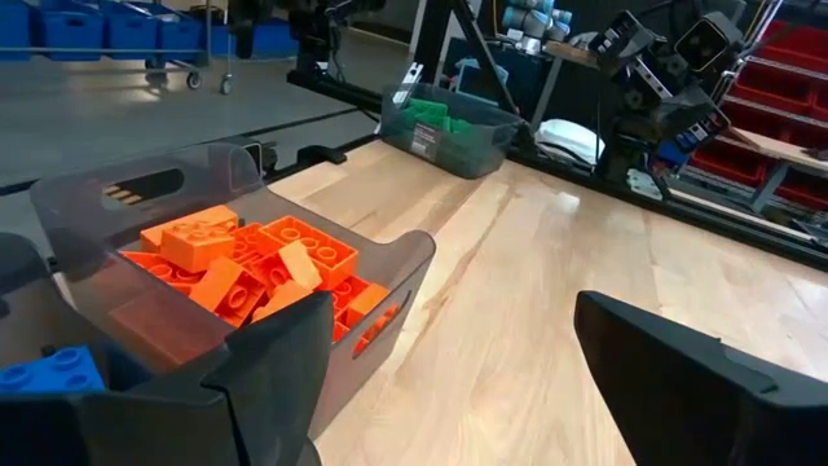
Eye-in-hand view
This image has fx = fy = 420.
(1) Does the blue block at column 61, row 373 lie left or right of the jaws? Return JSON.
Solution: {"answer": "left"}
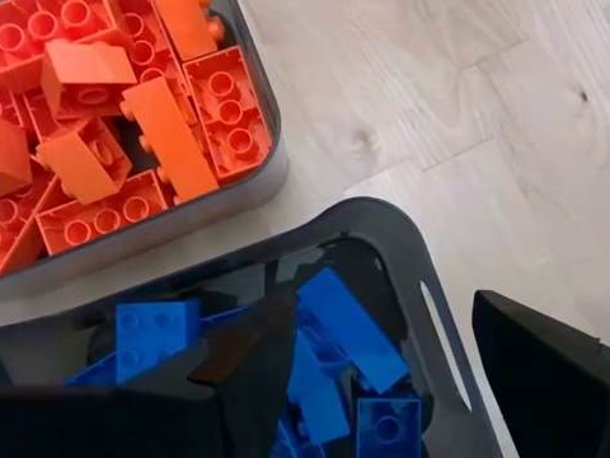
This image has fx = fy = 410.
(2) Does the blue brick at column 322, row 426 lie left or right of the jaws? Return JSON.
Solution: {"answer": "left"}
